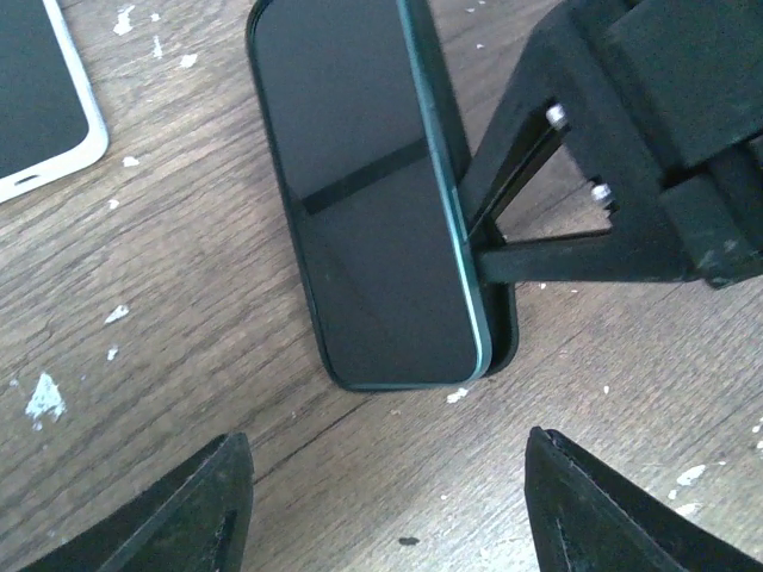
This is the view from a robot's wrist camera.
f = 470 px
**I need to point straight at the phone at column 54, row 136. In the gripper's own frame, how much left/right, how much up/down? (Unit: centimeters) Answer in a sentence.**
It's 15 cm left and 5 cm up in the gripper's frame.

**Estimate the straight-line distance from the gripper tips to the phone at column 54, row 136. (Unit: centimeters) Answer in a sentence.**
The distance separating the phone at column 54, row 136 from the fingertips is 22 cm.

